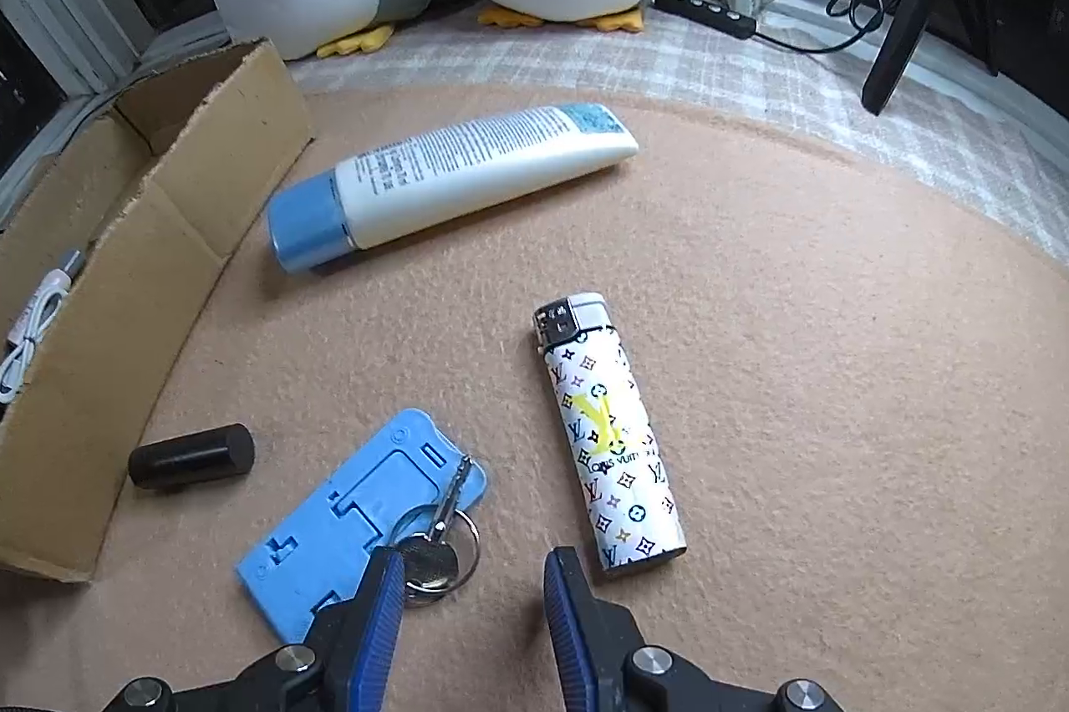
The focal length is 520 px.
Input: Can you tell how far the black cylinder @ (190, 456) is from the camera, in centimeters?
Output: About 15.7 centimeters.
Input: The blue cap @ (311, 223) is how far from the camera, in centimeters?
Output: Looks like 17.0 centimeters.
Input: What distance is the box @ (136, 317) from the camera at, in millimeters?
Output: It's about 163 millimeters away.
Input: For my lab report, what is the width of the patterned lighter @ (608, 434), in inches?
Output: About 0.9 inches across.
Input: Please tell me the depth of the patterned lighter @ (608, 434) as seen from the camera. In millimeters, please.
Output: 133 millimeters from the camera.
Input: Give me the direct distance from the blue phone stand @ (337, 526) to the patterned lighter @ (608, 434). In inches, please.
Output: About 3.2 inches.
